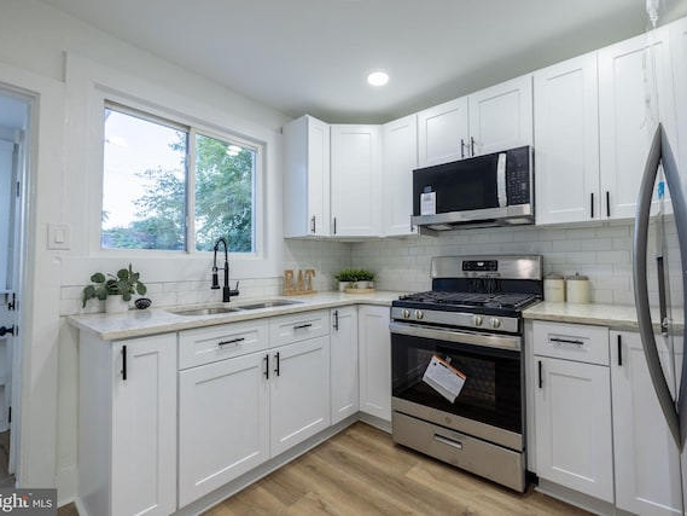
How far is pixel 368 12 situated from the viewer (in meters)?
1.77

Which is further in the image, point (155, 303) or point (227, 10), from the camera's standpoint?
point (155, 303)

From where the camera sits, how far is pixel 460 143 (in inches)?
91.3

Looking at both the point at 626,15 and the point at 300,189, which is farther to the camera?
the point at 300,189

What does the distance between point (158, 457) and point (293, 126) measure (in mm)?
2386

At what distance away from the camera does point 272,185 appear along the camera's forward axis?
2.84 meters

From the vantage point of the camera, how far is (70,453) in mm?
1789

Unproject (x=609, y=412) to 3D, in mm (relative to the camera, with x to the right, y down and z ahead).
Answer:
(1203, 698, 1456)

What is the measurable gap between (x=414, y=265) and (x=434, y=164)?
900mm

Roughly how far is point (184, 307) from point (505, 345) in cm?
190

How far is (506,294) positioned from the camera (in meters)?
2.24

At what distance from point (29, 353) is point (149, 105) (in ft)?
5.02

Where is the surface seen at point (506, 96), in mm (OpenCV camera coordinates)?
(1055, -1043, 2109)

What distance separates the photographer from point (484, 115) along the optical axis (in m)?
2.21

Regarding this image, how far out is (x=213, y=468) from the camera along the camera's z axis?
1.65 m

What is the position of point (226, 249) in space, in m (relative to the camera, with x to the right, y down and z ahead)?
(-0.79, -0.06, 2.31)

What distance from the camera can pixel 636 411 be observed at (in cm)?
138

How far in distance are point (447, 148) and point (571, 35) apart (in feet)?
3.01

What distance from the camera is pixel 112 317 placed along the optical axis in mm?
1767

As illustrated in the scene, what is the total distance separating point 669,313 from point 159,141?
8.80 feet

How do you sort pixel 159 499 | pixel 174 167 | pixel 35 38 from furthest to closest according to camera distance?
pixel 174 167 > pixel 35 38 > pixel 159 499

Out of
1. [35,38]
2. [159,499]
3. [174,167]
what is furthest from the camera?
[174,167]
